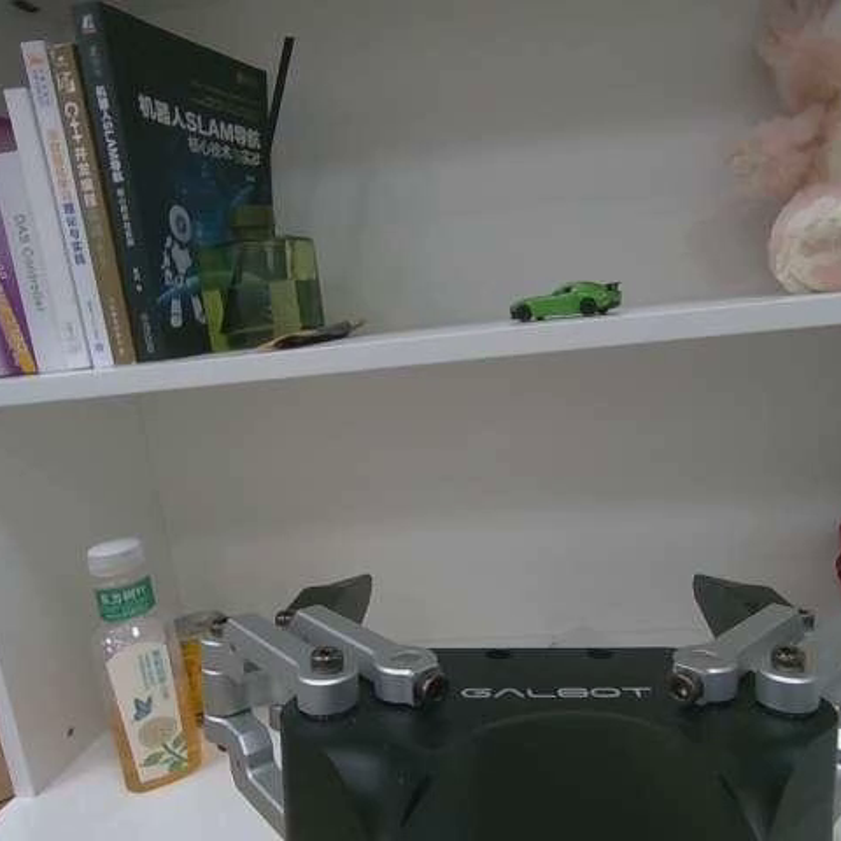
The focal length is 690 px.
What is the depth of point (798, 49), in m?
0.545
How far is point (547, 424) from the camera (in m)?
0.703
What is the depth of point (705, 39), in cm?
61.5
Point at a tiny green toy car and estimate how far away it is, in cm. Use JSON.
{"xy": [566, 303], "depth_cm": 49.2}
